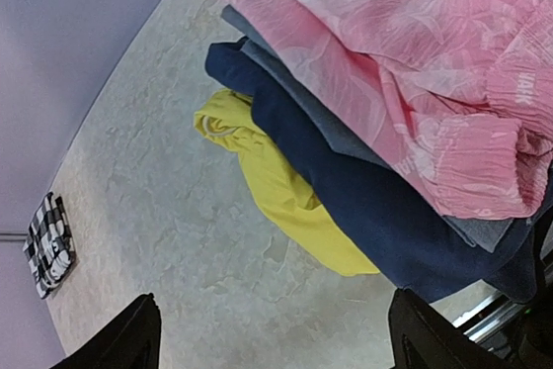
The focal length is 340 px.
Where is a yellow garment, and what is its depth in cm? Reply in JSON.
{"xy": [330, 240], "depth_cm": 27.0}
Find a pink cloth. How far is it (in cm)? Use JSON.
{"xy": [439, 43], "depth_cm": 17.5}
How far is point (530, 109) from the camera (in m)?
0.129
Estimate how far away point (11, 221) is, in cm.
79.5
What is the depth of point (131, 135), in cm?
58.5
